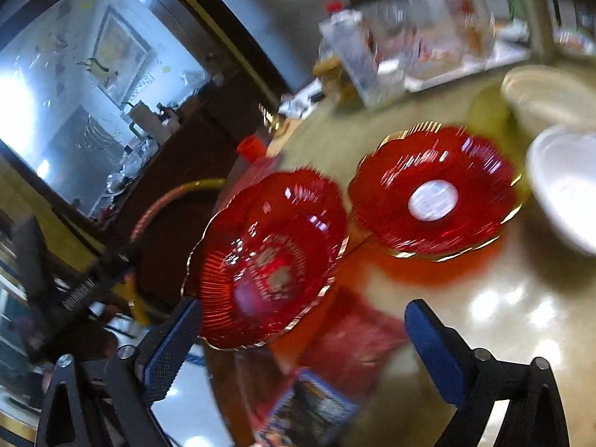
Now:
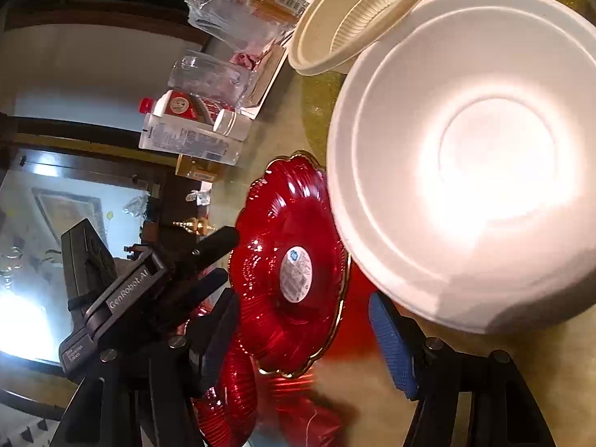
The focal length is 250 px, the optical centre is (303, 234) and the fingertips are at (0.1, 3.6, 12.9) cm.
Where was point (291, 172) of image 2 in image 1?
[471, 140]
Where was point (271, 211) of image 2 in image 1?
[432, 151]
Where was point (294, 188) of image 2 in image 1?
[466, 150]
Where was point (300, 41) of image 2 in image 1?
[511, 81]
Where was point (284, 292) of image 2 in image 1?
[415, 205]
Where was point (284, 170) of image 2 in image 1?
[464, 135]
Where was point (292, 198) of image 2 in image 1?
[458, 154]
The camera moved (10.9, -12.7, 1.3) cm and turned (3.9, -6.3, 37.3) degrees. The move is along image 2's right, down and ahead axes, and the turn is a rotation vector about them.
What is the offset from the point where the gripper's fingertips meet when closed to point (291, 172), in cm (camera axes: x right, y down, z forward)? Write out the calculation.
Same point in image 1: (471, 140)
Lens distortion: too large to triangulate
Depth: about 17.5 cm
Right of the camera = (x - centre x) * depth / focal length = (291 - 303) * 17.5 / 250 = -0.8 cm
Down from the camera = (y - centre y) * depth / focal length = (172 - 234) * 17.5 / 250 = -4.3 cm
Offset = (right, down, depth) - fingertips = (-0.8, -4.3, 17.5) - (0.1, 3.6, 12.9) = (-0.9, -7.9, 4.6) cm
Between the fingers? no
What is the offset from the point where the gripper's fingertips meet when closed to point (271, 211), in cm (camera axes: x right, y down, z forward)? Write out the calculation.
Same point in image 1: (432, 151)
Lens distortion: too large to triangulate
Depth: about 21.1 cm
Right of the camera = (x - centre x) * depth / focal length = (271 - 303) * 21.1 / 250 = -2.7 cm
Down from the camera = (y - centre y) * depth / focal length = (211 - 234) * 21.1 / 250 = -1.9 cm
Offset = (right, down, depth) - fingertips = (-2.7, -1.9, 21.1) - (0.1, 3.6, 12.9) = (-2.8, -5.5, 8.2) cm
Between the fingers? no
